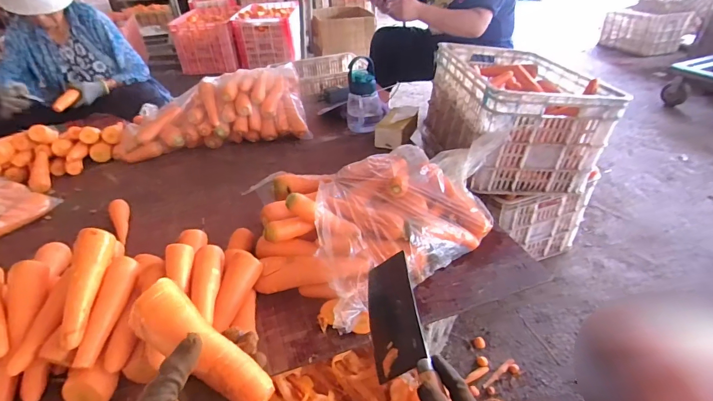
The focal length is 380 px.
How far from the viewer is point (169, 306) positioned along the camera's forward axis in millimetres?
368

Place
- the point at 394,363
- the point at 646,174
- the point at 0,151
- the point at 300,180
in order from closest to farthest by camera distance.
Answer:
the point at 394,363 < the point at 300,180 < the point at 0,151 < the point at 646,174

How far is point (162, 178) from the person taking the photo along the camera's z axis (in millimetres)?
1056

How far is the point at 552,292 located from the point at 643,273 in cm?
29.5

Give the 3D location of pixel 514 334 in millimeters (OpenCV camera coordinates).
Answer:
(419, 354, 1004)

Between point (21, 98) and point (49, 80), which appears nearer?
point (21, 98)

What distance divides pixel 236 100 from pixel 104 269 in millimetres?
673

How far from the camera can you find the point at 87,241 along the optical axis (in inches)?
23.40

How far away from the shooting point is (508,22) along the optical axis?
5.068 feet

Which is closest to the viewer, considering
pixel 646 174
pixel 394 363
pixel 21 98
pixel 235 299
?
pixel 394 363

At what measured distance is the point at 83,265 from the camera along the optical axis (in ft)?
1.90

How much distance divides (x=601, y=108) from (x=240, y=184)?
89.3cm

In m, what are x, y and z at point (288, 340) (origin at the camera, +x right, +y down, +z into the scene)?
(-0.114, 0.235, 0.640)

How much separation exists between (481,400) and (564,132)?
2.156 ft

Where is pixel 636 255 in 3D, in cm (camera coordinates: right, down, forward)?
(85.2, 16.8, 115.6)

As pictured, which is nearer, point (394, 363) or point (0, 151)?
point (394, 363)

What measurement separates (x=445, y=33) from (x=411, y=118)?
0.58 meters

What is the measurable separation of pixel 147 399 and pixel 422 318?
1.509 ft

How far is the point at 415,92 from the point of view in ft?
7.48

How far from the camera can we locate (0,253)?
0.82 metres

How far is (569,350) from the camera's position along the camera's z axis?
3.119 ft

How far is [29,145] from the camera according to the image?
1058mm

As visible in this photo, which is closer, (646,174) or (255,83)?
(255,83)
